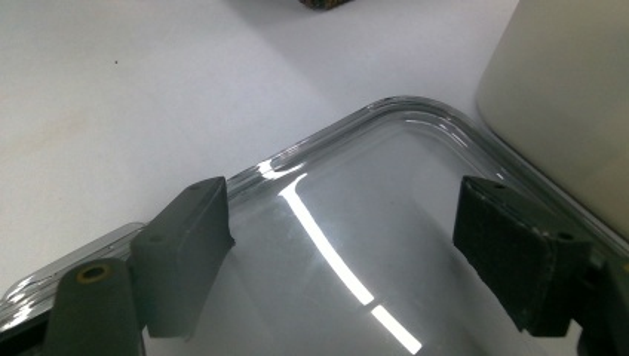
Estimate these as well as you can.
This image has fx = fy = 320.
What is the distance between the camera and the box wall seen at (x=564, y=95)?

9.7 centimetres

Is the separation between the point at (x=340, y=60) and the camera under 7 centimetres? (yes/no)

No

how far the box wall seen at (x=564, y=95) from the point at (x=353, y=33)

10.0 centimetres

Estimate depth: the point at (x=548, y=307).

6.1 centimetres

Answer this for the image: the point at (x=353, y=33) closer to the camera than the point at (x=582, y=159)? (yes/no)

No

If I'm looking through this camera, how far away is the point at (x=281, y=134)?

13.2 centimetres

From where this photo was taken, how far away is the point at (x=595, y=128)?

9.4 centimetres

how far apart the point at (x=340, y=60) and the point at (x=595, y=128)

10.1 centimetres

